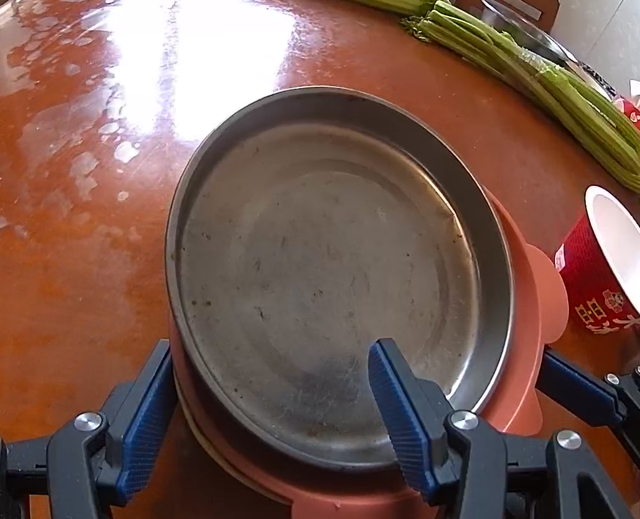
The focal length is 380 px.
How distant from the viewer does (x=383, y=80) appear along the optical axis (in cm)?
29.2

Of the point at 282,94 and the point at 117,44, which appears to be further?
the point at 117,44

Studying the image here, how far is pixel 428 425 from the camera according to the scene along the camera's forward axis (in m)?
0.079

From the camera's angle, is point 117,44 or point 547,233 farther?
point 547,233

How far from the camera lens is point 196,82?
0.711 feet

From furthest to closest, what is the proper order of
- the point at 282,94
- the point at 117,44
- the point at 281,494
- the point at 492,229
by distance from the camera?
1. the point at 117,44
2. the point at 492,229
3. the point at 282,94
4. the point at 281,494

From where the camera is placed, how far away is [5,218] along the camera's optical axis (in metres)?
0.129

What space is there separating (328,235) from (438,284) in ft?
0.169

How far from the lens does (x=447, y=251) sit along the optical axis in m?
0.158

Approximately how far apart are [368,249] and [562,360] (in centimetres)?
9.7

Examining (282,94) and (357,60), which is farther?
(357,60)

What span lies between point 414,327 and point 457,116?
0.236 m

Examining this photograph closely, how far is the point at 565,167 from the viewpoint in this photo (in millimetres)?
338

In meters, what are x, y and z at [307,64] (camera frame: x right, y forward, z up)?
(-0.007, 0.269, 0.153)

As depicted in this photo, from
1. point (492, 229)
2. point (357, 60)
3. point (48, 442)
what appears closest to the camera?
point (48, 442)

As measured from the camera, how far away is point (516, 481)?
0.069 meters

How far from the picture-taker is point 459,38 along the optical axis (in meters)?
0.384

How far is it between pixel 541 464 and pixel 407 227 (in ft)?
0.354

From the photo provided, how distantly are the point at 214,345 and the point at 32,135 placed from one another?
16.3 cm

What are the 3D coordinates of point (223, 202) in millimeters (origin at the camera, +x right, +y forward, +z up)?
(-33, 125, 19)

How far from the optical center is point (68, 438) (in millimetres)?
62

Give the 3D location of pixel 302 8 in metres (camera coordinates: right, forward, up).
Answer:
(-0.012, 0.335, 0.263)

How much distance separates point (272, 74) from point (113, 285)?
0.188m
